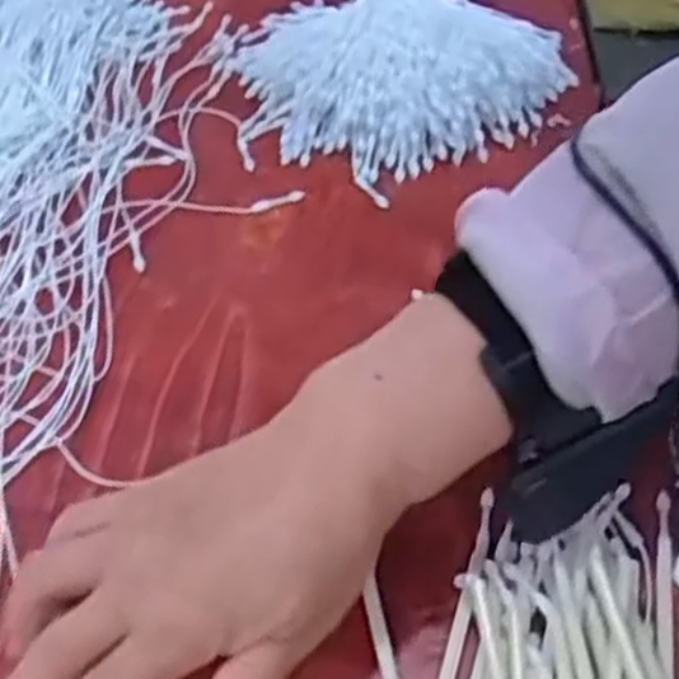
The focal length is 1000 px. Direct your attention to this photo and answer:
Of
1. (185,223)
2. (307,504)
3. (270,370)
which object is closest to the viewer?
(307,504)

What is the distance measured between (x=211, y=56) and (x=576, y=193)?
1.294 ft

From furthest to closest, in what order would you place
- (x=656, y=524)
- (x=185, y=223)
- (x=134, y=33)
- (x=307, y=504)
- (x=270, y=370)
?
(x=134, y=33) > (x=185, y=223) > (x=270, y=370) > (x=656, y=524) > (x=307, y=504)

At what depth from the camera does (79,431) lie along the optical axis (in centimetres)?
46.6

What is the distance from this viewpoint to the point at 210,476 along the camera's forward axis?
362 millimetres

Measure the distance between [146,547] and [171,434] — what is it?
11.5 cm

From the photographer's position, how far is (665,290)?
1.135 feet

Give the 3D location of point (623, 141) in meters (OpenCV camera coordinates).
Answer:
(0.100, -0.069, 0.349)

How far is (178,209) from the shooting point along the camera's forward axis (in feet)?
1.86

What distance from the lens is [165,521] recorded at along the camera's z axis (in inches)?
14.03

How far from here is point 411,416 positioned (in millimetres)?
353

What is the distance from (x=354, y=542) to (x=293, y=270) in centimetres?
21.5

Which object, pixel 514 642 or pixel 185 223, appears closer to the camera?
pixel 514 642

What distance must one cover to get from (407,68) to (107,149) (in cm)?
18.7

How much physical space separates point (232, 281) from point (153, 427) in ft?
0.33

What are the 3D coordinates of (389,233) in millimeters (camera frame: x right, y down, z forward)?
(27, -58, 540)

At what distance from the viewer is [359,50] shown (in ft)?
1.88

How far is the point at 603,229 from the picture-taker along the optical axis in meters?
0.34

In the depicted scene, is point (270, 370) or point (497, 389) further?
point (270, 370)

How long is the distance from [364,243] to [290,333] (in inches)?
2.81

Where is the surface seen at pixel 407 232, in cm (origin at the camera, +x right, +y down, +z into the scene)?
(3.7, -5.8, 53.9)

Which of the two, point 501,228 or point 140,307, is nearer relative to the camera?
point 501,228

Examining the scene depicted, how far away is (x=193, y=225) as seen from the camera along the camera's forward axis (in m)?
0.56
